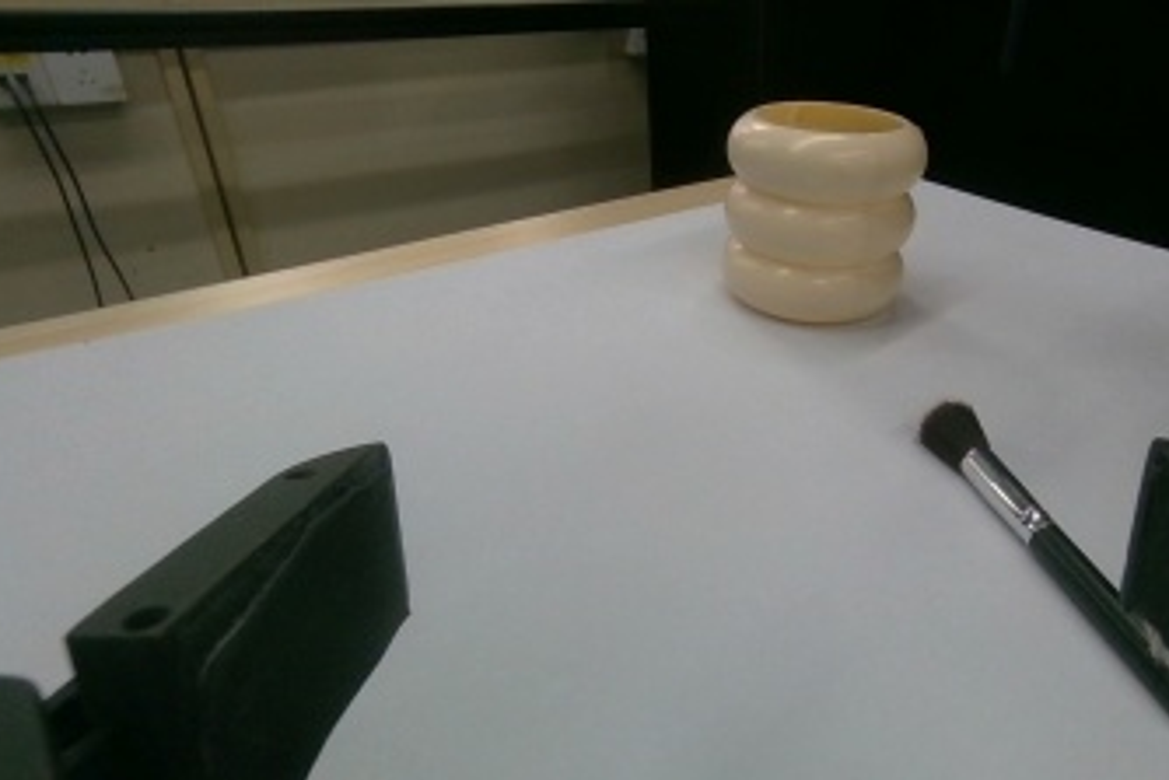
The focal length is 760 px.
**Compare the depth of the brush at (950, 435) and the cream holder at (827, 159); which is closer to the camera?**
the brush

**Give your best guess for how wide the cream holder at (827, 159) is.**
10 centimetres

